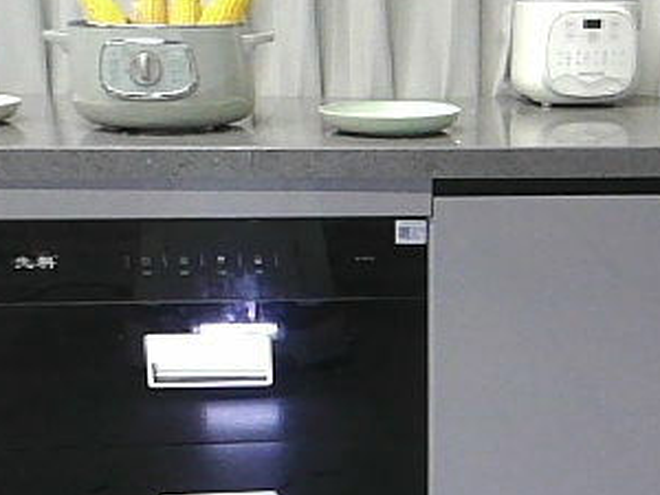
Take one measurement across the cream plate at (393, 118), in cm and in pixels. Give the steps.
True span ≈ 18.0 cm
Edges: (324, 118), (456, 118)
Span in the image = 456 − 324 = 132 px
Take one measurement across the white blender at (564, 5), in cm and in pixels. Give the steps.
True span ≈ 20.1 cm
Edges: (515, 5), (639, 5)
Span in the image = 639 − 515 = 124 px
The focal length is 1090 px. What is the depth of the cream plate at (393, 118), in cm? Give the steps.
Distance from the camera = focal length × true span ÷ span in the image = 1090 × 18.0 ÷ 132 = 148.6 cm
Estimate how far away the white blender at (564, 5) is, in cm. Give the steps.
Distance from the camera = focal length × true span ÷ span in the image = 1090 × 20.1 ÷ 124 = 176.7 cm
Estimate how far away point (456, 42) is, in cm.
195.2
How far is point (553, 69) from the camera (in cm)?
179.1
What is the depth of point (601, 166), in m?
1.42
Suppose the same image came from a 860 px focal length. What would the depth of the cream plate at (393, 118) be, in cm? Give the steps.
Distance from the camera = focal length × true span ÷ span in the image = 860 × 18.0 ÷ 132 = 117.3 cm
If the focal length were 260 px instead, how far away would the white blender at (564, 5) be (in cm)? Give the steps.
Distance from the camera = focal length × true span ÷ span in the image = 260 × 20.1 ÷ 124 = 42.1 cm
